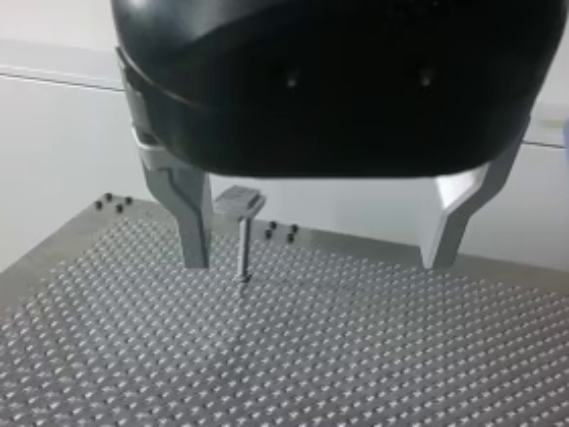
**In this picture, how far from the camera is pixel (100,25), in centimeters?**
Maybe 153.4 centimeters.

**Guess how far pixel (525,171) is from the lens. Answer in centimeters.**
Roughly 118.1 centimeters from the viewpoint.

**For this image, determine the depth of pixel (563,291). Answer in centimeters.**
Approximately 73.8 centimeters.

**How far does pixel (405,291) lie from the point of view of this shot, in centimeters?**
The camera is 70.9 centimeters from pixel (405,291).

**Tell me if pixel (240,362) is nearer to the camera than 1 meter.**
yes

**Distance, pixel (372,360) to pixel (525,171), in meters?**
Somewhere around 0.733 meters.

